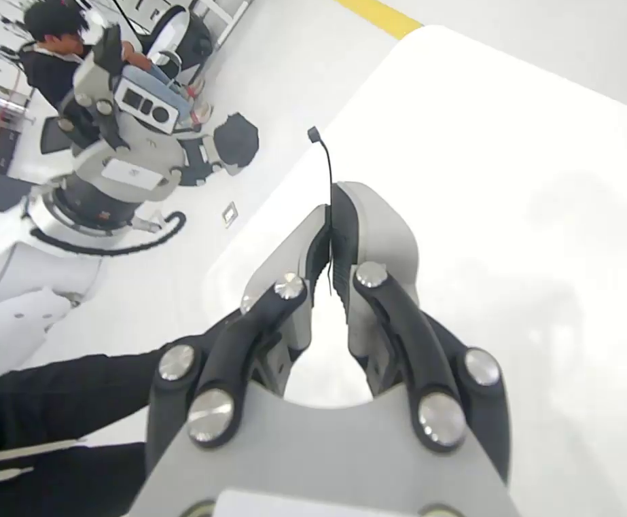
Query: Is it the spot at <250, 371> or the spot at <136, 149> that's farther from the camera? Answer in a sentence.
Result: Of the spot at <250, 371> and the spot at <136, 149>, the one farther from the camera is the spot at <136, 149>.
Query: From where this photo was taken, how far away is the spot at <327, 83>? Answer in a sentence.
Result: From the lens, the spot at <327, 83> is about 139.5 cm away.
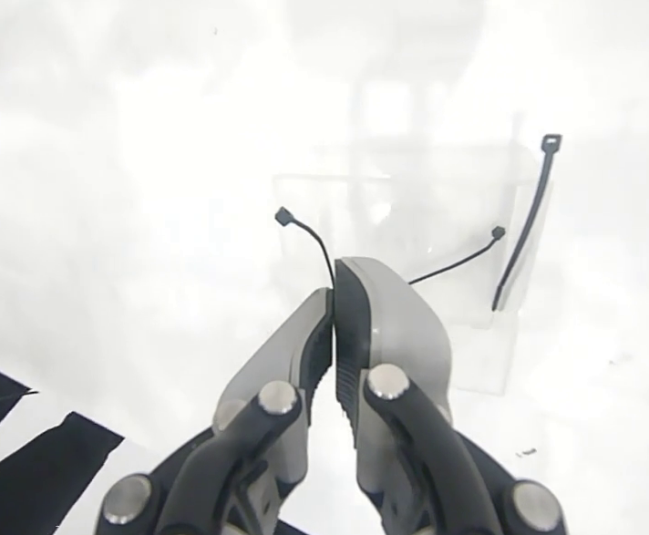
Query: Is it the spot at <330, 345> or the spot at <586, 384> that's farther from the camera? Answer in a sentence.
Result: Of the spot at <330, 345> and the spot at <586, 384>, the one farther from the camera is the spot at <586, 384>.
Query: From where this photo was taken, how far away is the spot at <404, 93>? Answer in a sentence.
Result: From the lens, the spot at <404, 93> is about 16.1 cm away.
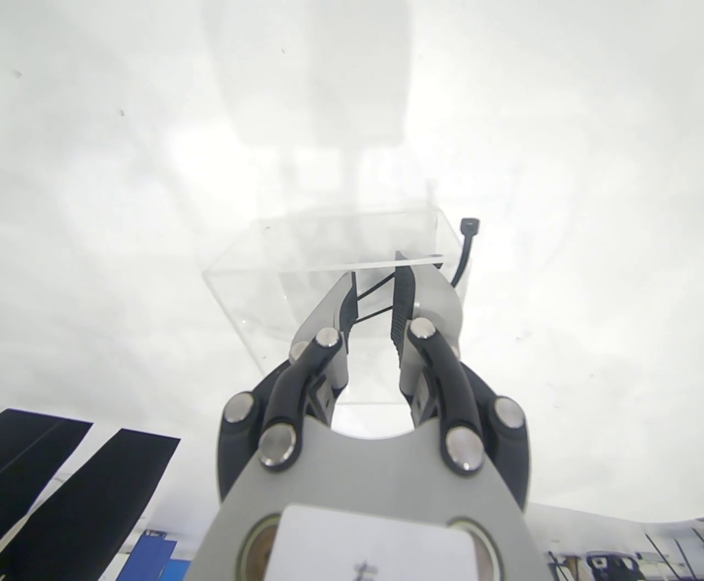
Query: Is it the spot at <580, 407> or the spot at <202, 421> that's farther from the camera? Answer in a sentence.
Result: Of the spot at <580, 407> and the spot at <202, 421>, the one farther from the camera is the spot at <202, 421>.
Query: From where this photo was taken, how far away is the spot at <626, 529>? Answer in a sentence.
Result: From the lens, the spot at <626, 529> is about 266.0 cm away.
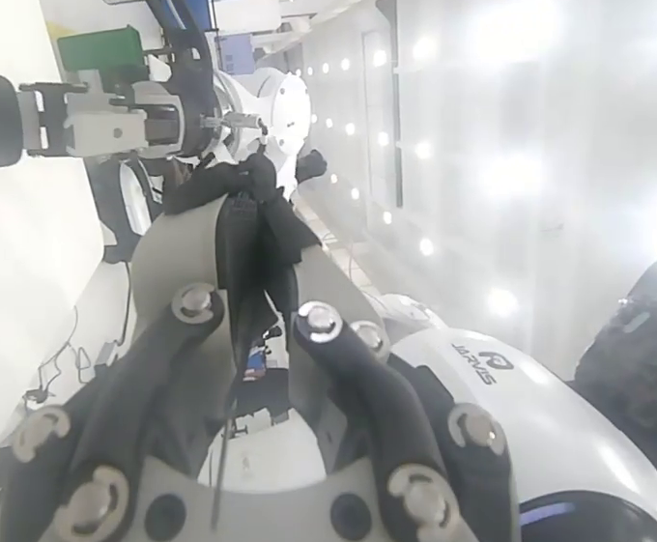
Query: Is it the spot at <149, 502> or the spot at <303, 238> that's farther from the camera? Answer in a sentence.
Result: Of the spot at <149, 502> and the spot at <303, 238>, the one farther from the camera is the spot at <303, 238>.
Query: From where this photo was taken, how far away is the spot at <621, 109>? Answer in a sentence.
Result: From the lens, the spot at <621, 109> is about 296.9 cm away.
